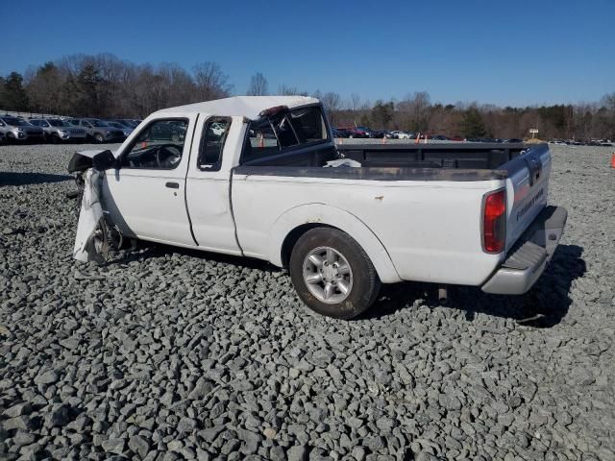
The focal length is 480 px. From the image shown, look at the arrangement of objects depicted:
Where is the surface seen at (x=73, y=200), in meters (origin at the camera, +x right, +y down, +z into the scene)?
(-4.77, -0.62, 9.70)

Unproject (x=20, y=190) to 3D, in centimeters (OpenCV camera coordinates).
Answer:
(-635, -88, 1054)

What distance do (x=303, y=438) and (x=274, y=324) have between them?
1.47 meters

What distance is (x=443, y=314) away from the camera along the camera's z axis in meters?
4.36

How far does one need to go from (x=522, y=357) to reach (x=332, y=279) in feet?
5.31

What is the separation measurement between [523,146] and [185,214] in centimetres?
385

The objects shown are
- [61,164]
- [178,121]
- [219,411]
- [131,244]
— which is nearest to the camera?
[219,411]

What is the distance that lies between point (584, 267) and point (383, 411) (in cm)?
381

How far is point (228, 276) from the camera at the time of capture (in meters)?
5.23

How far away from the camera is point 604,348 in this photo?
3789 mm

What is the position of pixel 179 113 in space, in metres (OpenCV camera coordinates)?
(-1.35, -1.23, 5.00)

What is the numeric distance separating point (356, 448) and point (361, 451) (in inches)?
1.5

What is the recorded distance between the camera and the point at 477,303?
15.1 ft

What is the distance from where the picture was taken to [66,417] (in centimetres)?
292

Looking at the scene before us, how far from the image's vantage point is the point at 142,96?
233 ft

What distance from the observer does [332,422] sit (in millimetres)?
2941

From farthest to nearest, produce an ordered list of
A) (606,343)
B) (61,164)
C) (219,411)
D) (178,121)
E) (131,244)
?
(61,164)
(131,244)
(178,121)
(606,343)
(219,411)

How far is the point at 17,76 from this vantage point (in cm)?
7638

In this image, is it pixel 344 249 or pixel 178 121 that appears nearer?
pixel 344 249

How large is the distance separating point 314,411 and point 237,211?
6.98ft

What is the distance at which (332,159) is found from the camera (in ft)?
20.0

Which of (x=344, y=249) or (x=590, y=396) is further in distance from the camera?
(x=344, y=249)
